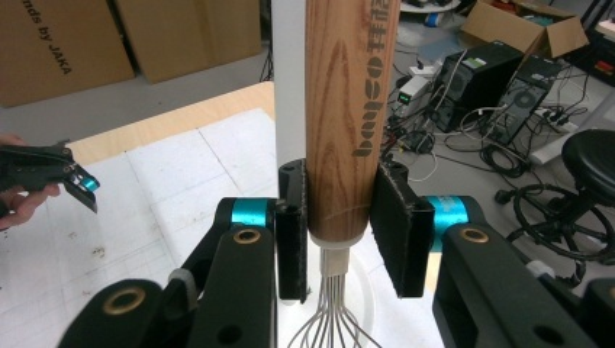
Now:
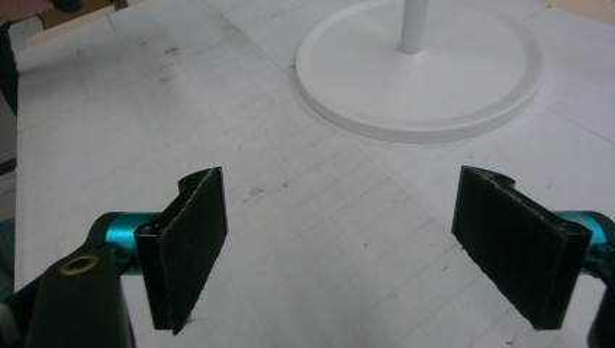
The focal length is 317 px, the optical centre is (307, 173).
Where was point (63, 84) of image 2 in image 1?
out of view
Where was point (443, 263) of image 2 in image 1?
out of view
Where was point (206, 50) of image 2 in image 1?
[130, 256]
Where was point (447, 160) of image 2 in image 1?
out of view
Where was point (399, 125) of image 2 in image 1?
out of view
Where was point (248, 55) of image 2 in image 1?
[165, 273]
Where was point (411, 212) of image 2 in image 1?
out of view
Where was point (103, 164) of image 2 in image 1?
out of view
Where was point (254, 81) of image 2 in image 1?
hidden
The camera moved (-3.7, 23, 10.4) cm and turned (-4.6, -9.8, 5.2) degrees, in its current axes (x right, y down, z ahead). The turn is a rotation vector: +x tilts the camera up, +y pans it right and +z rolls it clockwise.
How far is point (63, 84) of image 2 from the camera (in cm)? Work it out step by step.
Match in image 1: out of view, so can't triangulate
Estimated depth ~ 34.9 cm
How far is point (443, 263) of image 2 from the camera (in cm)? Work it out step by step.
Match in image 1: out of view, so can't triangulate
Estimated depth ~ 17.2 cm
